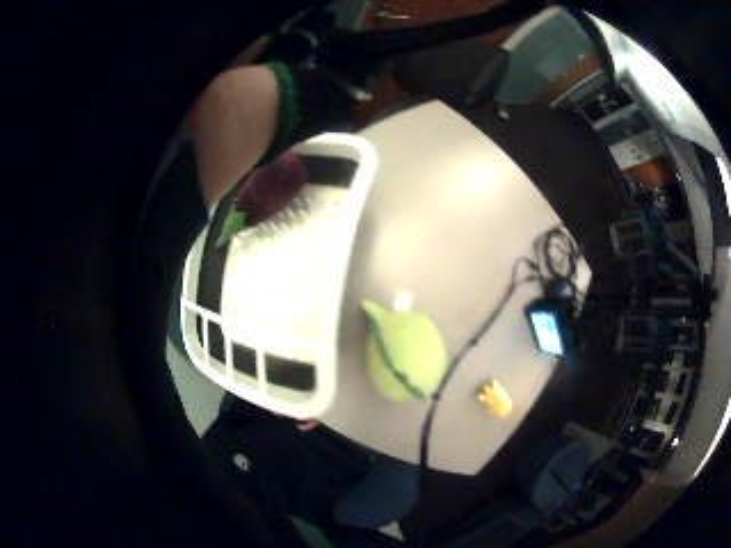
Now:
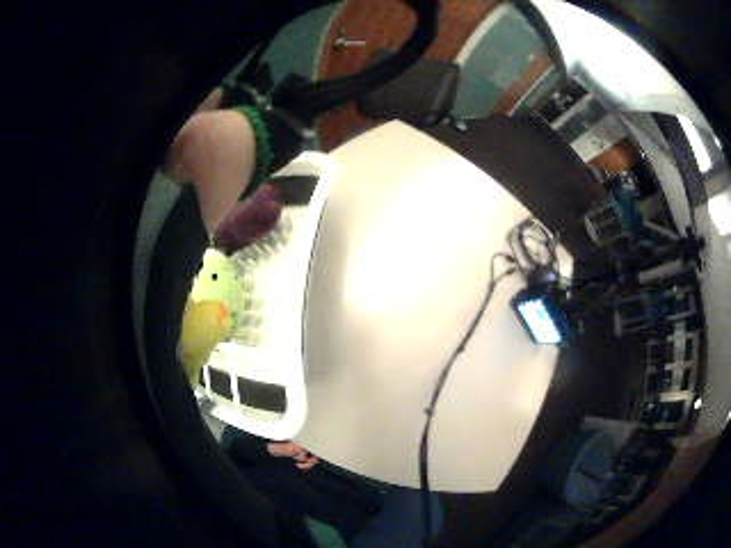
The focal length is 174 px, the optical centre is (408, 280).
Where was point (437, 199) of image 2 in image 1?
[475, 193]
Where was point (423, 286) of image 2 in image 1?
[451, 279]
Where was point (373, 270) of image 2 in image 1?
[405, 256]
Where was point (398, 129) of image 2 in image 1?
[437, 109]
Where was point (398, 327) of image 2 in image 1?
[421, 315]
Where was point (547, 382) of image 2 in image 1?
[541, 387]
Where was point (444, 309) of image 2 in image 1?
[465, 304]
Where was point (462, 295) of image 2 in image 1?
[484, 293]
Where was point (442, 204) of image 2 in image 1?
[479, 198]
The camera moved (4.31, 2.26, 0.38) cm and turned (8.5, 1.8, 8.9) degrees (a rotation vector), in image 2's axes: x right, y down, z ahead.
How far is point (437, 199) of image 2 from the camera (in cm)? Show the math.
In image 1: (475, 193)
Lens distortion: too large to triangulate
Depth ≈ 36.1 cm
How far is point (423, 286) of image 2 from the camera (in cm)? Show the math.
In image 1: (451, 279)
Lens distortion: small
Without the rotation = (451, 279) rotated by (-8.5, -1.8, -8.9) degrees = (447, 299)
Shift in x = 447 − 423 = 24 px
Pixels from centre = 447 − 408 = 39 px
Depth = (focal length × move right − pixels from centre × move ahead) ÷ shift = (174 × 4.31 − 39 × 0.38) ÷ 24 = (749.94 − 14.82) ÷ 24 = 735.12 ÷ 24 = 30.6 cm
